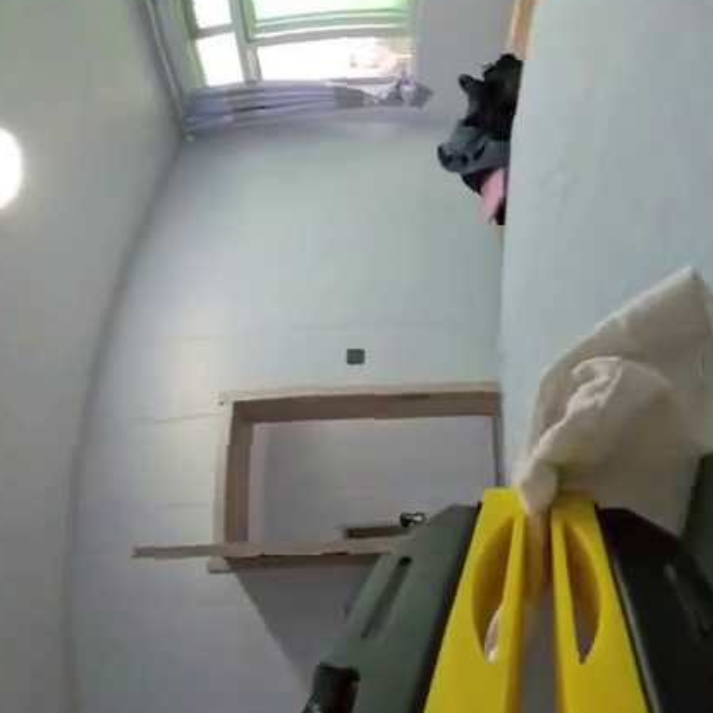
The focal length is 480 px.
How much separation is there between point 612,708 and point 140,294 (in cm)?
312.2

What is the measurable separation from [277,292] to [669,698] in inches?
110.28

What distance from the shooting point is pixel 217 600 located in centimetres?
215.4

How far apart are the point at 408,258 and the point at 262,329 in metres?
0.874

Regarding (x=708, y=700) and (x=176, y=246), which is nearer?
(x=708, y=700)

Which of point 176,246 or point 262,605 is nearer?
point 262,605

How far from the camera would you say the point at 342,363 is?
8.486 ft

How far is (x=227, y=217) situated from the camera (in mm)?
3013

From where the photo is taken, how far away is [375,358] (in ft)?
8.480

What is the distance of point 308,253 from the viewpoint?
9.362 ft

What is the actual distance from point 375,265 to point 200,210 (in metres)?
1.192

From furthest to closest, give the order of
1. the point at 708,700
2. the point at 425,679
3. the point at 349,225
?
the point at 349,225
the point at 425,679
the point at 708,700

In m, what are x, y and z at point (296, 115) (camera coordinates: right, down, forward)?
(-0.492, -1.597, 3.223)

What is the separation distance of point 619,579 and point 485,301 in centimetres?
267.1

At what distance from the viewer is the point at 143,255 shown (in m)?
2.981

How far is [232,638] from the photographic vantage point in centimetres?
207.6

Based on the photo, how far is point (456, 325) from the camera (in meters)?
2.623

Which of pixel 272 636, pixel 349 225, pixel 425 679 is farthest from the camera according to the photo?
pixel 349 225

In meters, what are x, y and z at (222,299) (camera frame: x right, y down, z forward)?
(-0.750, -0.333, 2.794)

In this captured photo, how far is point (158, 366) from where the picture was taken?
2.672 metres

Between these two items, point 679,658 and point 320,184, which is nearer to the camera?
point 679,658

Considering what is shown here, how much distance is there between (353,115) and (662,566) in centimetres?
355.7

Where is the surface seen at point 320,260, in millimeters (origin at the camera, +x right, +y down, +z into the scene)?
(-216, -537, 2827)
